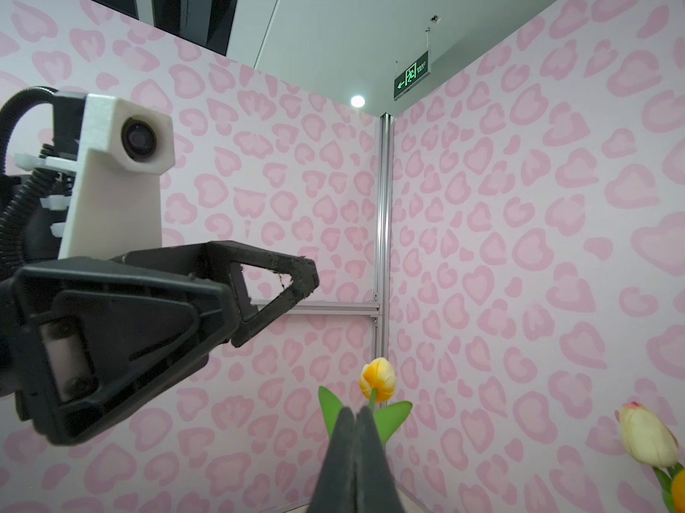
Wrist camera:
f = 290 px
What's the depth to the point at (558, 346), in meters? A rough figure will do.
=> 0.45 m
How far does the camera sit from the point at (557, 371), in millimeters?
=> 451 mm
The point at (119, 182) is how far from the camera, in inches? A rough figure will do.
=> 6 in
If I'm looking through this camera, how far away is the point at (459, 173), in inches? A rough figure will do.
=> 26 in
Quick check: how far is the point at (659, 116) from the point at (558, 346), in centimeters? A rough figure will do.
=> 34 cm
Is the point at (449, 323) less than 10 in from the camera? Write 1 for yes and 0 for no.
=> 0
